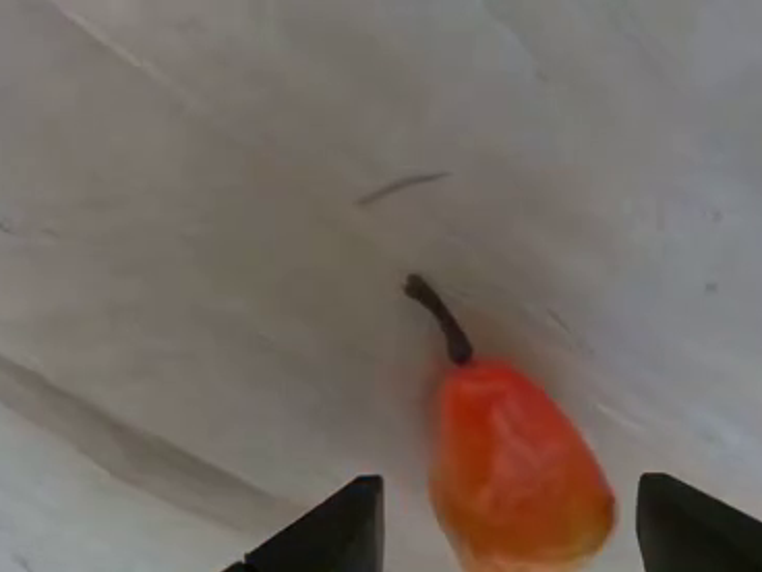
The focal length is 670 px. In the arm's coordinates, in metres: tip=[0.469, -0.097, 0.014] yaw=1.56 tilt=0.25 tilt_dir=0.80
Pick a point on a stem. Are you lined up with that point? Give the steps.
Stem: pixel (421, 291)
Where the gripper would land: (507, 497)
Gap right in the picture ≈ -0.010 m
Gap up in the picture ≈ 0.030 m
Picture right, in the arm's axes = (cos(yaw), sin(yaw)) = (cos(1.56), sin(1.56)) = (0.011, 1.000)
Picture up, in the arm's axes = (-sin(yaw), cos(yaw)) = (-1.000, 0.011)
Move = gap right · picture right + gap up · picture up = -0.010 · (0.011, 1.000) + 0.030 · (-1.000, 0.011) = (-0.030, -0.010) m
New position = tip + move = (0.469, -0.097) + (-0.030, -0.010) = (0.439, -0.107) m
Distance to move = √((-0.030)² + (-0.010)²) = 0.032 m
Lined up (within 0.02 m)? 0.032 ≥ 0.02, so no
